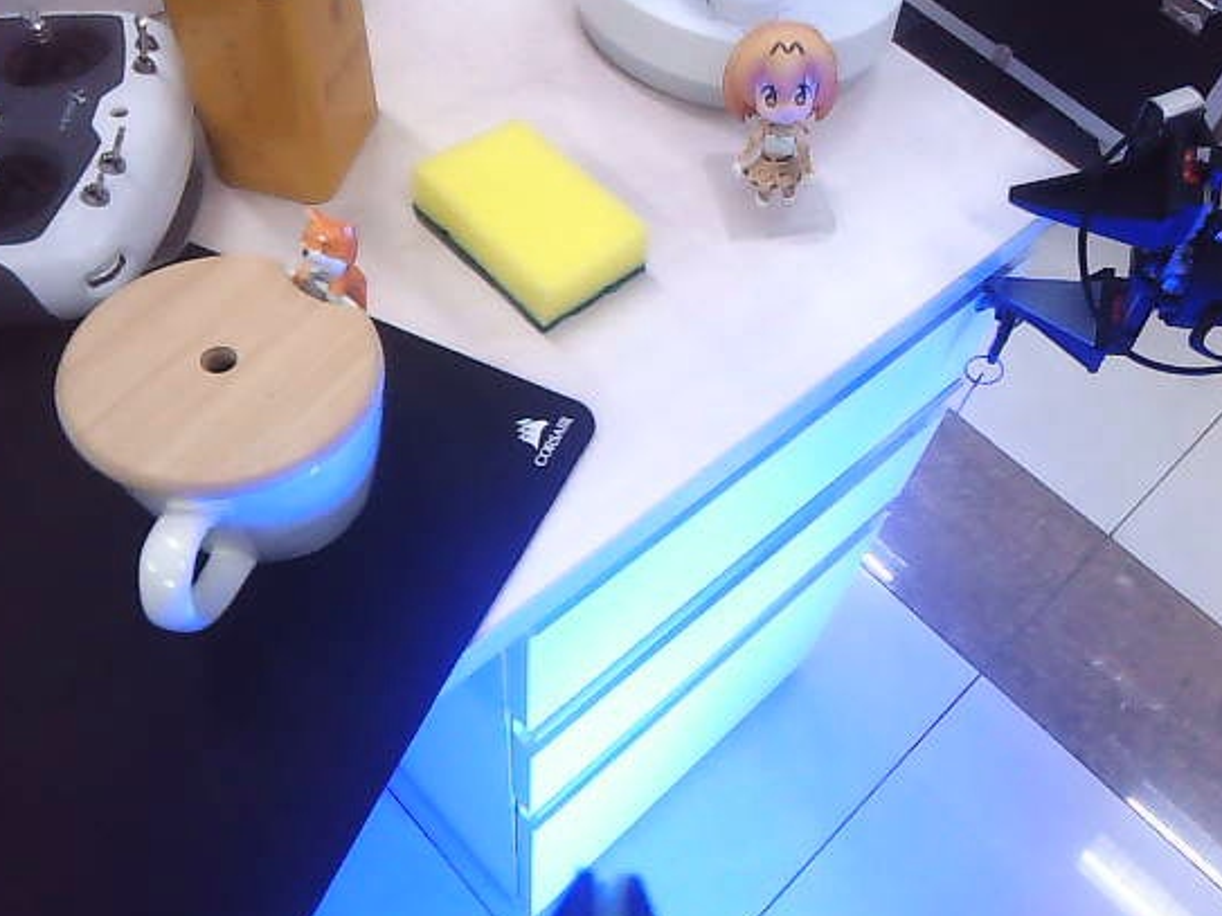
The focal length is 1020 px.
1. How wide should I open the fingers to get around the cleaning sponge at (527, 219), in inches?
2.9
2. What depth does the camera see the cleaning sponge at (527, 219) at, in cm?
48.5
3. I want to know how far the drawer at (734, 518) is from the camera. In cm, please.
55.4
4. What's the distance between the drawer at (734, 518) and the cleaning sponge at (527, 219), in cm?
18.9
